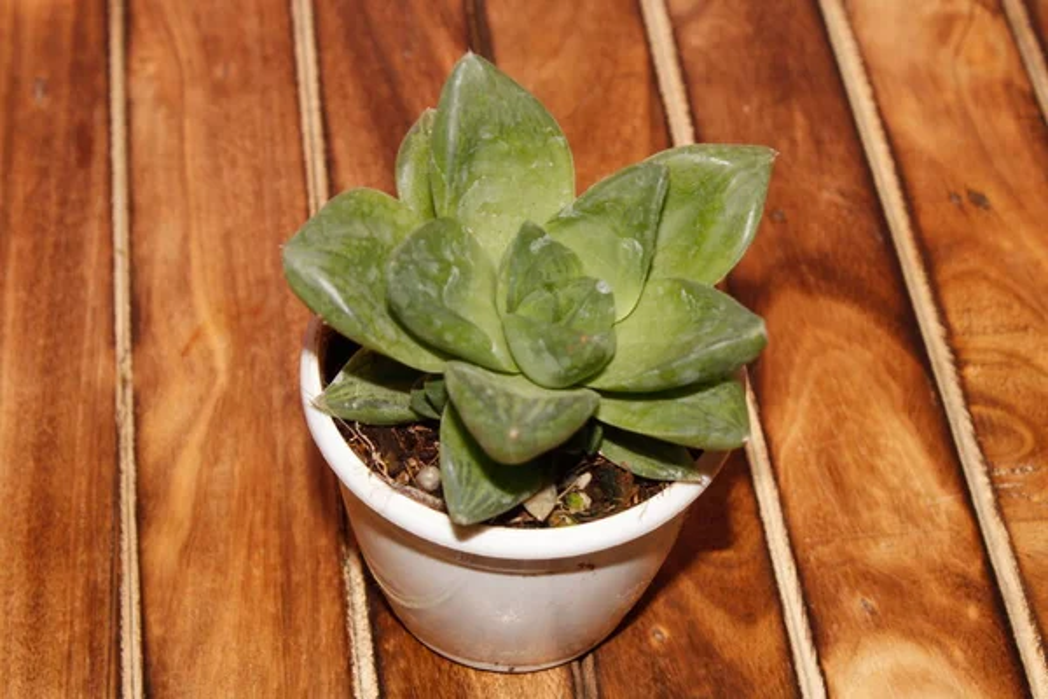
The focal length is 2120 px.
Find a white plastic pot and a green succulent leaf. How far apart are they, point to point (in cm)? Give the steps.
White plastic pot: at (500, 565), depth ≈ 40.0 cm
Green succulent leaf: at (496, 156), depth ≈ 39.0 cm
Difference in the image plane ≈ 7.6 cm
Depth difference = 40.0 − 39.0 = 1.0 cm
Straight-line distance = √(difference in the image plane² + depth difference²) = √(7.6² + 1.0²) = 7.7 cm
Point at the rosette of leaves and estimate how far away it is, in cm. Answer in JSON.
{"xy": [538, 296], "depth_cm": 38.0}
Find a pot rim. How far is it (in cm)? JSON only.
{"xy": [484, 533], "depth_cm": 38.8}
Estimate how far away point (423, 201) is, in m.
0.397
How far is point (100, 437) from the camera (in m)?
0.485
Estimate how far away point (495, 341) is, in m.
0.380
